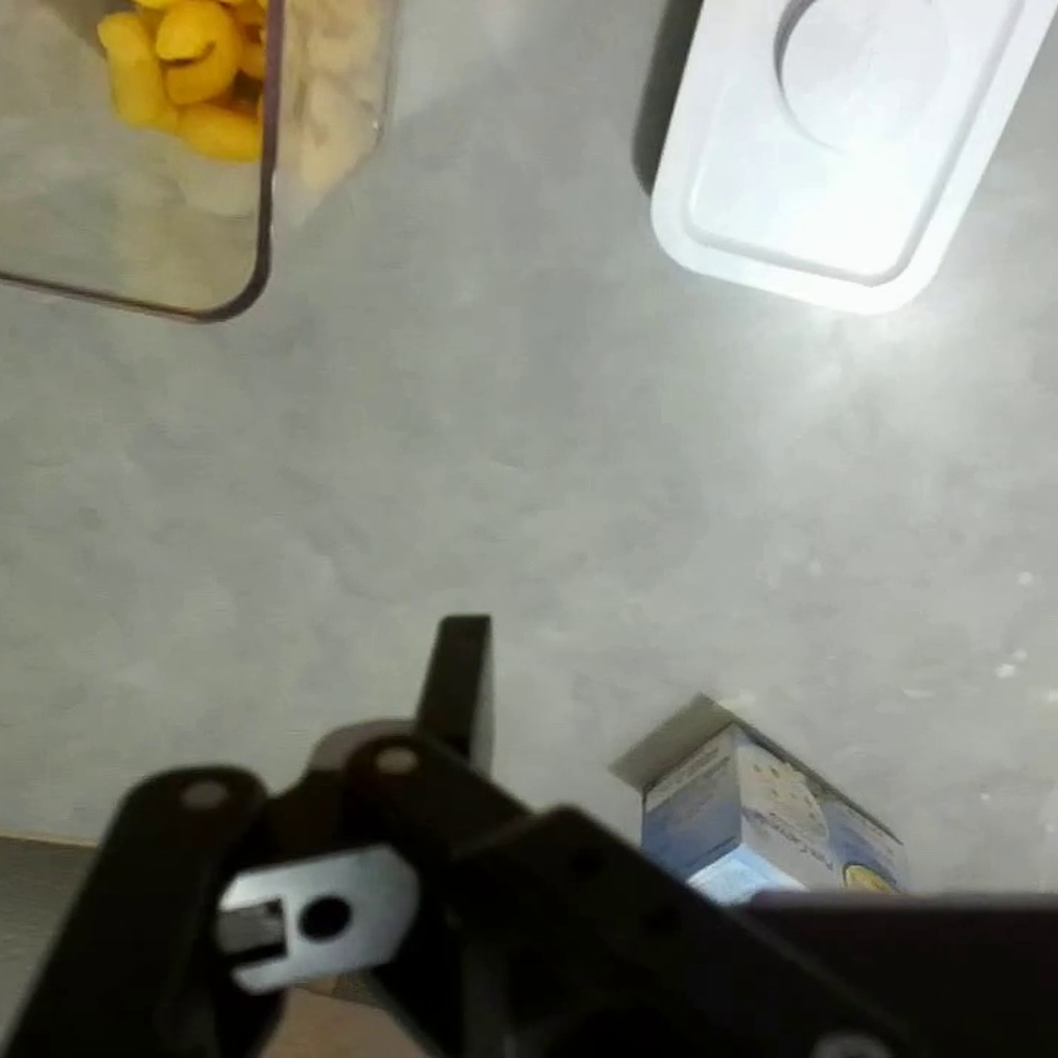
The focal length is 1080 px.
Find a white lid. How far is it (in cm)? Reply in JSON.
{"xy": [848, 97], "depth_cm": 34.7}
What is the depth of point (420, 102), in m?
0.40
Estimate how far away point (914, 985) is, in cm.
8.6
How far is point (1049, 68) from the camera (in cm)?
37.5
